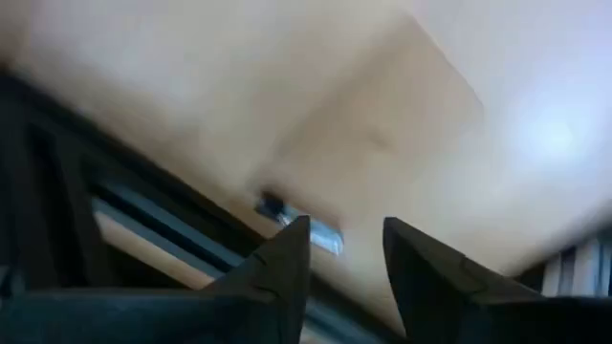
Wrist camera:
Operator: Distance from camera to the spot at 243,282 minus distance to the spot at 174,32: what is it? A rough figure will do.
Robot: -5 centimetres
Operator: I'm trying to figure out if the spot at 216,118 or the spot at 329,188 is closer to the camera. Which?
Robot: the spot at 216,118
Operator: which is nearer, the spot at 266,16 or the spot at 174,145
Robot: the spot at 266,16
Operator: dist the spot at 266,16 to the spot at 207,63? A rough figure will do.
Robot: 3 centimetres
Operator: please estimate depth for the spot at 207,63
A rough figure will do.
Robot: 12 centimetres
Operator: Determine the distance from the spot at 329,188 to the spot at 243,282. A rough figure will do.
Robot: 10 centimetres
